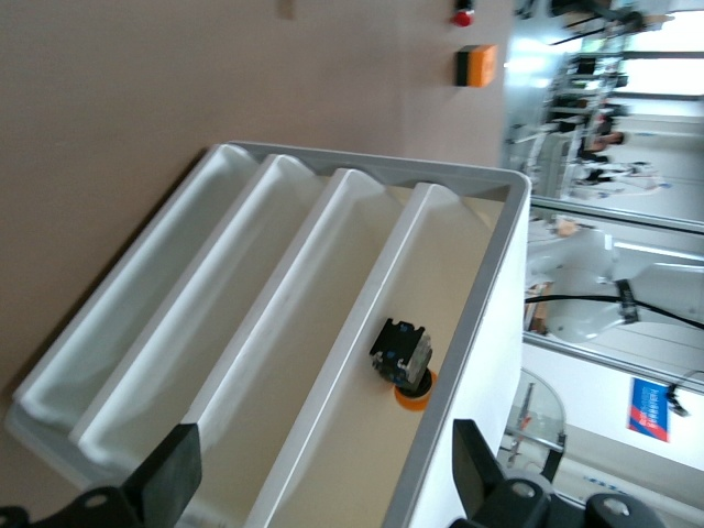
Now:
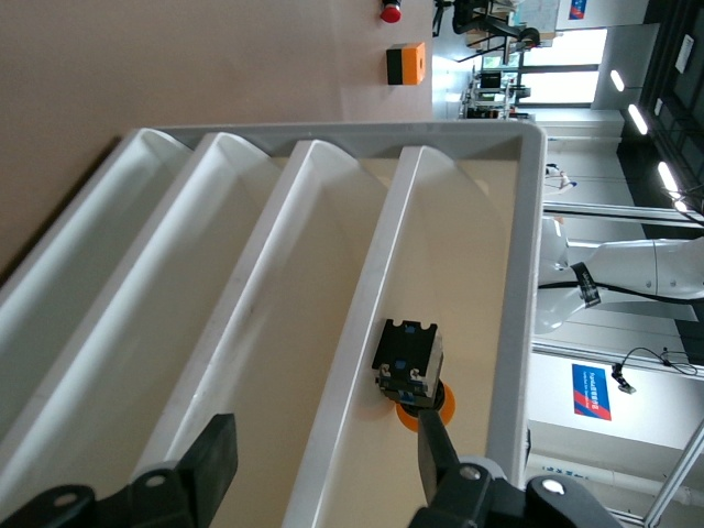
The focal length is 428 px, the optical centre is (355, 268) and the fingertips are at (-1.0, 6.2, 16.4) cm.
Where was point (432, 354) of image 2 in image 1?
[417, 350]
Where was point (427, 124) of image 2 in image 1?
[439, 166]
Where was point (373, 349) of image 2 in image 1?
[372, 340]
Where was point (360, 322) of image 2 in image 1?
[358, 320]
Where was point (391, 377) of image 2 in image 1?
[382, 363]
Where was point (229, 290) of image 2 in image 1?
[270, 283]
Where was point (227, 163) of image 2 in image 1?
[283, 178]
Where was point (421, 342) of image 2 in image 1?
[410, 340]
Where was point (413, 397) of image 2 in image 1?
[400, 381]
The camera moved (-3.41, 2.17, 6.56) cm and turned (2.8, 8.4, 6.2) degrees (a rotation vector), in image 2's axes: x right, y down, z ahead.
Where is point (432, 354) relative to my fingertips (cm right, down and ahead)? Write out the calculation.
In image 1: (417, 350)
Lens distortion: small
Corrected for the turn = (417, 350) rotated by (-2.8, -8.4, -6.2) degrees = (364, 367)
Shift in x = 364 - 432 = -68 px
Pixels from centre = 364 - 355 = 9 px
Depth = (focal length * move right - pixels from centre * move ahead) / shift = (428 * (-3.41) - 9 * 6.56) / (-68) = (-1459.48 - 59.04) / (-68) = -1518.52 / (-68) = 22.3 cm
Right of the camera = (x - centre x) * depth / focal length = (432 - 355) * 22.3 / 428 = 4.0 cm
Down from the camera = (y - centre y) * depth / focal length = (354 - 268) * 22.3 / 428 = 4.5 cm
Offset = (right, down, depth) - fingertips = (4.0, 4.5, 22.3) - (-1.0, 6.2, 16.4) = (5.0, -1.7, 5.9) cm
Between the fingers? no
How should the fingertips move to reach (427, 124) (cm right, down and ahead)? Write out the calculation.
In image 1: (439, 166)
Lens distortion: small
Corrected for the turn = (439, 166) rotated by (-2.8, -8.4, -6.2) degrees = (365, 184)
Shift in x = 365 - 427 = -62 px
Pixels from centre = 365 - 355 = 10 px
Depth = (focal length * move right - pixels from centre * move ahead) / shift = (428 * (-3.41) - 10 * 6.56) / (-62) = (-1459.48 - 65.6) / (-62) = -1525.08 / (-62) = 24.6 cm
Right of the camera = (x - centre x) * depth / focal length = (427 - 355) * 24.6 / 428 = 4.1 cm
Down from the camera = (y - centre y) * depth / focal length = (124 - 268) * 24.6 / 428 = -8.3 cm
Offset = (right, down, depth) - fingertips = (4.1, -8.3, 24.6) - (-1.0, 6.2, 16.4) = (5.1, -14.5, 8.2) cm
Between the fingers? no
